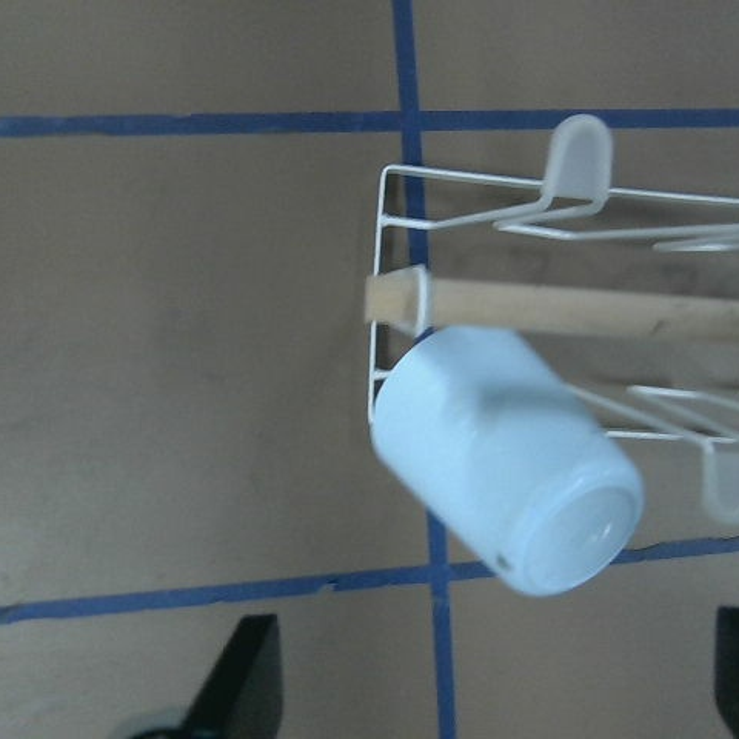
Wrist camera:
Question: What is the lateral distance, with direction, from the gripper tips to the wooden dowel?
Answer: Right by 0.6 inches

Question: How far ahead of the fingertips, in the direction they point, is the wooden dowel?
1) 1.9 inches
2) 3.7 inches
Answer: 1) 1.9 inches

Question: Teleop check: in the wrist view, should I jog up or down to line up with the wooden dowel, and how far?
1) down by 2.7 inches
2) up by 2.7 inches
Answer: 2) up by 2.7 inches

